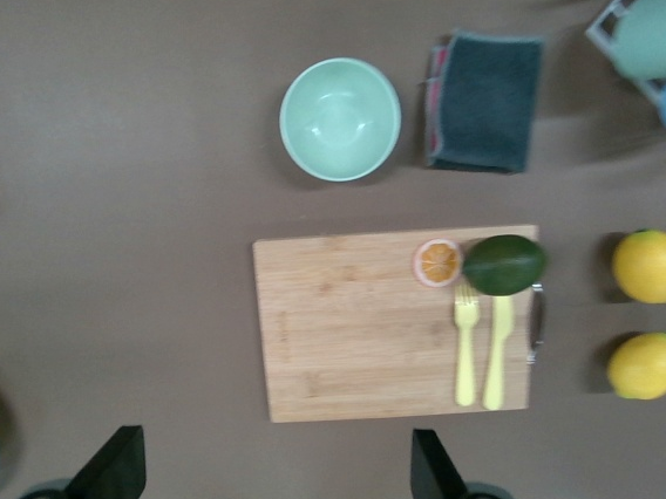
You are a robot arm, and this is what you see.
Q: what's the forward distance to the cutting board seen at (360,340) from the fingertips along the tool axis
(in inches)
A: 15.3 inches
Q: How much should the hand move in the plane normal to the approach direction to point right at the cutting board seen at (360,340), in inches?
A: 2.9 inches right and 2.6 inches down
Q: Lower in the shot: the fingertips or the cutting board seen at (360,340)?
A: the fingertips
